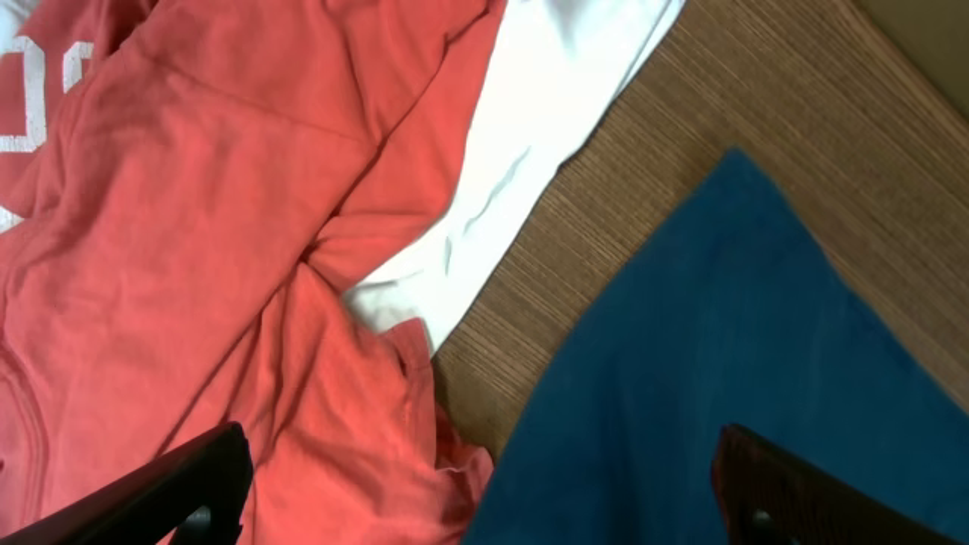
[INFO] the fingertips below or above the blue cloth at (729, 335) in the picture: Below.
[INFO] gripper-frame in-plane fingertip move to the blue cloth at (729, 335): Right 5.3 inches, then down 2.9 inches.
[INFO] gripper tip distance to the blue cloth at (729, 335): 8.5 inches.
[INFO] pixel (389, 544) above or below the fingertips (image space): Below.
